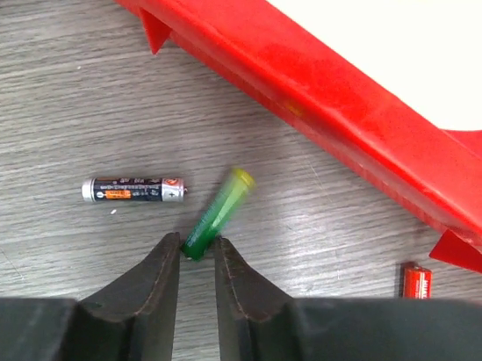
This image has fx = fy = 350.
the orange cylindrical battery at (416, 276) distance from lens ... 0.147 m.
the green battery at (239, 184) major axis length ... 0.044 m.
